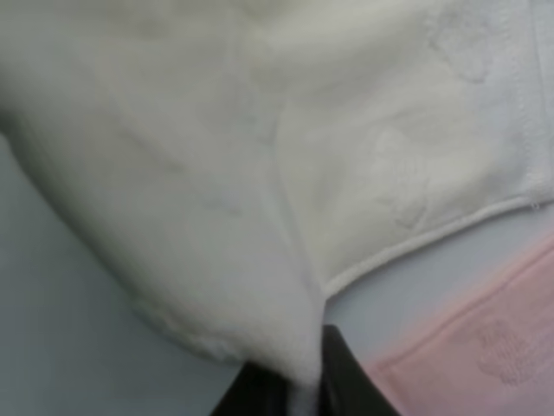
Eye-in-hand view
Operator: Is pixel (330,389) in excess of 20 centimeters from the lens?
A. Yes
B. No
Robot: B.
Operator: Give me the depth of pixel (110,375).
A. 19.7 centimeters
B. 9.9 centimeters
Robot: A.
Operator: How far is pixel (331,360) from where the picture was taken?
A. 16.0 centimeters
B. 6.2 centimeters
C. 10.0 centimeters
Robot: C.
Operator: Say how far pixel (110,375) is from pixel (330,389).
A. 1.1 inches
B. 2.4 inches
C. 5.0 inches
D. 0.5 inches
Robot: C.
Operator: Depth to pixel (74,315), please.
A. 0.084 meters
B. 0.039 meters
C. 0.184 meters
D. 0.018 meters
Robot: C.
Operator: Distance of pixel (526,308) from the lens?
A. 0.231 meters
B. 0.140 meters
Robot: A.
